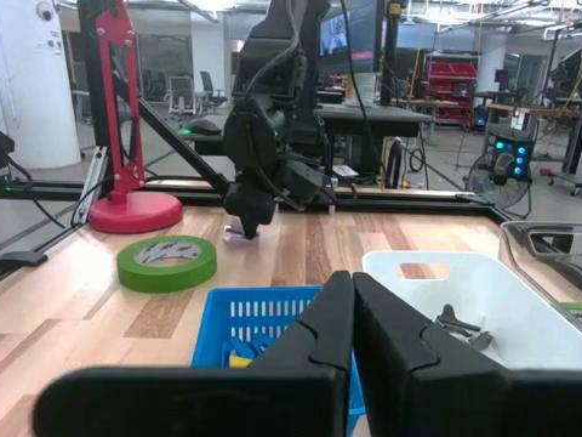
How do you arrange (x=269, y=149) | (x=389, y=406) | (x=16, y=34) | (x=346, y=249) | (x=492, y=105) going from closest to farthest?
1. (x=389, y=406)
2. (x=269, y=149)
3. (x=346, y=249)
4. (x=16, y=34)
5. (x=492, y=105)

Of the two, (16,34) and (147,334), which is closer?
(147,334)

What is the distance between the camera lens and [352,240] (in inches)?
24.32

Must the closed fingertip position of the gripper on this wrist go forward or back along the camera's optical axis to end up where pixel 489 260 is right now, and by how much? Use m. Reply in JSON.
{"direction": "forward", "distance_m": 0.274}

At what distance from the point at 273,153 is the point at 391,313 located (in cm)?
38.9

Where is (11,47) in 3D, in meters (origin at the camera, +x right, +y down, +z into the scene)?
(-2.216, -1.354, 3.265)

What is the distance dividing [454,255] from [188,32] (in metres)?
4.13

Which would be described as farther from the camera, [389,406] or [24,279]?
[24,279]

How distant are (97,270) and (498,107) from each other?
393.0 centimetres

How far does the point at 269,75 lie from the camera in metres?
0.47

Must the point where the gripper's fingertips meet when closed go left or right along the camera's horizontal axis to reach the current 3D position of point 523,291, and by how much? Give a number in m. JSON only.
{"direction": "right", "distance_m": 0.185}

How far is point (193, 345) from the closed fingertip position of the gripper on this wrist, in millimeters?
307

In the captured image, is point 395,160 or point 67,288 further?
point 395,160

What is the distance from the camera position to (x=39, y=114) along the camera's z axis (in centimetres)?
346.2

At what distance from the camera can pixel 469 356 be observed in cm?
5.9

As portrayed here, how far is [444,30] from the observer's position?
3.96 meters

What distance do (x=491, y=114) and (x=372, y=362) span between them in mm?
4379

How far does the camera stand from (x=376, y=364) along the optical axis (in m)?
0.08

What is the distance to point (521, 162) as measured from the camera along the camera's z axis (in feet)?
10.60

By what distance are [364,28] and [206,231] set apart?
0.93 metres

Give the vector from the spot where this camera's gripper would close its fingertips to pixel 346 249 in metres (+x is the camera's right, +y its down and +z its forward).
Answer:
(0.066, 0.027, 0.479)

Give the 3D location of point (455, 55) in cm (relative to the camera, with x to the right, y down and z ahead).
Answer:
(167.0, -165.7, 389.0)

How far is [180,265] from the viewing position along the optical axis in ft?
1.58

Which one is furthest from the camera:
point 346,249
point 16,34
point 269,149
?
point 16,34

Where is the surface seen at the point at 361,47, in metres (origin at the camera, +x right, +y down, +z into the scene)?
(0.230, -0.549, 1.256)

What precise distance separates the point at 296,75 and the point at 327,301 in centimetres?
43.3

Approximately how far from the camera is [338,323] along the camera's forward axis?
7.2 cm
